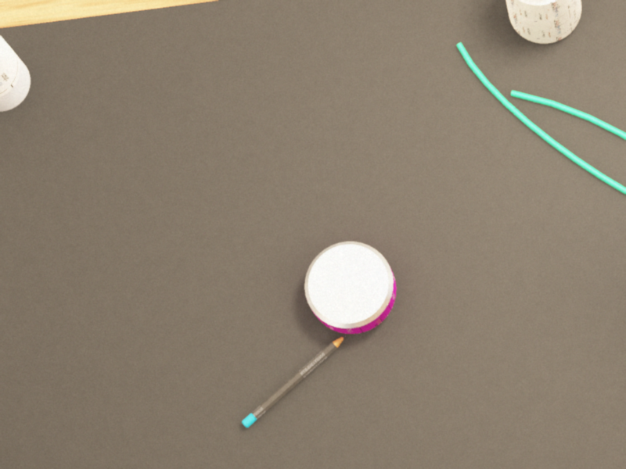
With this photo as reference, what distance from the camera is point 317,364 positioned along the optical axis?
2263 mm

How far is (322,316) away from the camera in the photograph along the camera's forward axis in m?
2.245

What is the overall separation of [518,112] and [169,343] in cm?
40.7

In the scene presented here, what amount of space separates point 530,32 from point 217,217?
13.97 inches

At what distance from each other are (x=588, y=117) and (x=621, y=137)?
0.038m

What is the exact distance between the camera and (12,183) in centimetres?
236.1

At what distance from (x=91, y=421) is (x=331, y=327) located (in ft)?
0.828

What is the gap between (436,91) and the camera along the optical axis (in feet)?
7.611

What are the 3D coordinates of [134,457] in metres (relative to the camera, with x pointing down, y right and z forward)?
(0.215, -0.171, 2.272)

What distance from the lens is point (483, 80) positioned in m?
2.310

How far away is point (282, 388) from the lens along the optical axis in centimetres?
226.0

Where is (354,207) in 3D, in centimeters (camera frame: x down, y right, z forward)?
(-2.6, 4.1, 230.2)

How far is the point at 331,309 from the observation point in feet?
7.363

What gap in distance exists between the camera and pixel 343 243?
7.417 feet
